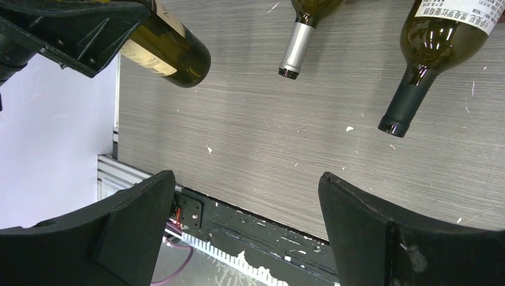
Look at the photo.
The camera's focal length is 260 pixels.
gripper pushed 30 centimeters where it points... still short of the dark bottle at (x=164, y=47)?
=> no
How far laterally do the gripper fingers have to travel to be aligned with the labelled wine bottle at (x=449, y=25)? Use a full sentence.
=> For the fingers to line up with the labelled wine bottle at (x=449, y=25), the hand should shift 18.8 centimeters to the right.
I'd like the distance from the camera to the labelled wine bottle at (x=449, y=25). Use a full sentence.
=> Looking through the camera, the labelled wine bottle at (x=449, y=25) is about 23.5 centimeters away.
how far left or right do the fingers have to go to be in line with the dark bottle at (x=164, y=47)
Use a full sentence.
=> The left/right displacement of the dark bottle at (x=164, y=47) relative to the tool tip is 9.5 centimeters to the left.
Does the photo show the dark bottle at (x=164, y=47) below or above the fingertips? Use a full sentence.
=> In the photo, the dark bottle at (x=164, y=47) is above the fingertips.
